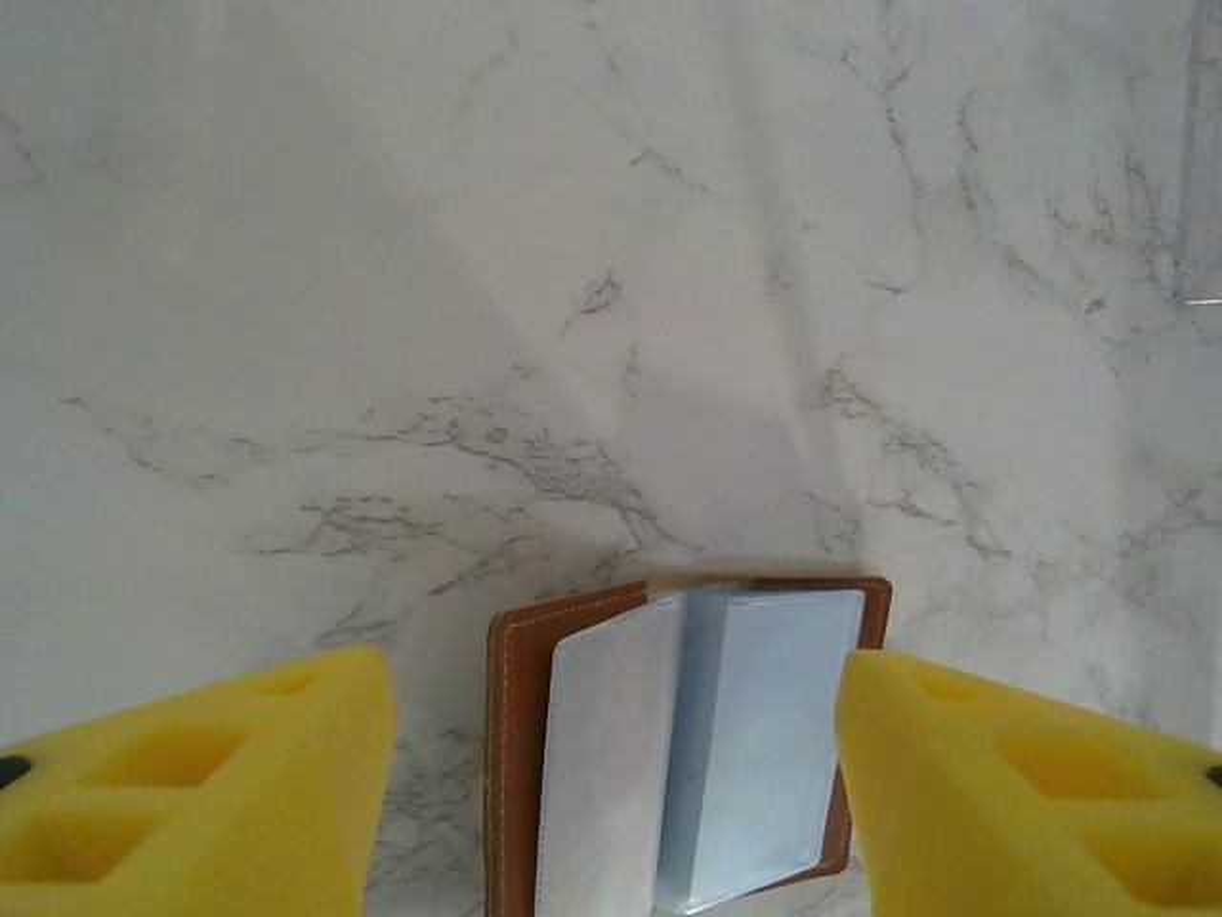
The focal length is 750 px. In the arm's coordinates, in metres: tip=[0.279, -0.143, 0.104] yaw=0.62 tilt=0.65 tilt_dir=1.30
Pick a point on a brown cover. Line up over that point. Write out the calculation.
Brown cover: pixel (524, 635)
Spot straight below the gripper: (413, 535)
Error right in the picture ≈ 0.013 m
Error up in the picture ≈ -0.016 m
Picture right, in the arm's axes = (cos(yaw), sin(yaw)) = (cos(0.62), sin(0.62)) = (0.814, 0.581)
Picture up, in the arm's axes = (-sin(yaw), cos(yaw)) = (-0.581, 0.814)
Move = error right × picture right + error up × picture up = 0.013 × (0.814, 0.581) + (-0.016) × (-0.581, 0.814) = (0.020, -0.005) m
Goal = tip + move = (0.279, -0.143) + (0.020, -0.005) = (0.299, -0.148) m
Distance to move = √(0.020² + (-0.005)²) = 0.021 m
Lined up already (within 0.02 m)? 0.021 ≥ 0.02, so no
